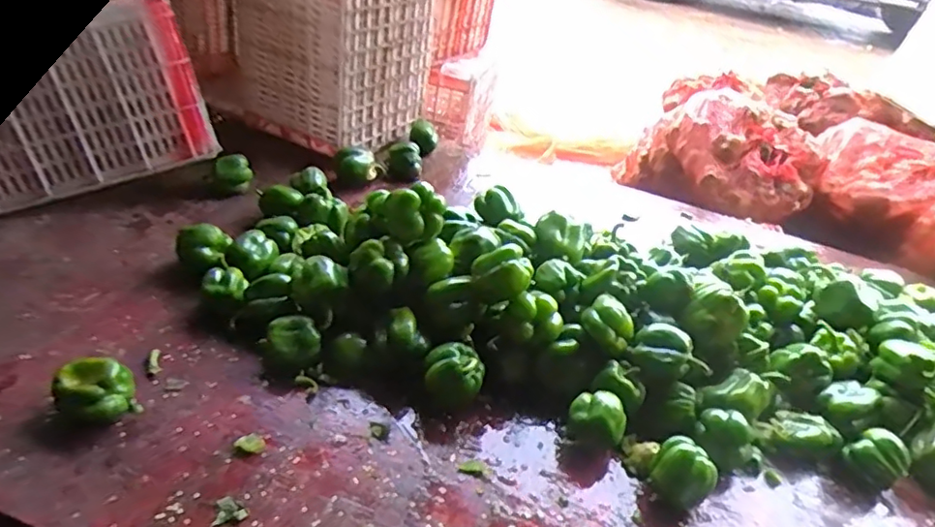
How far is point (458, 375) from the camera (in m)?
0.82
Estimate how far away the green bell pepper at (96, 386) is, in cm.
77.2
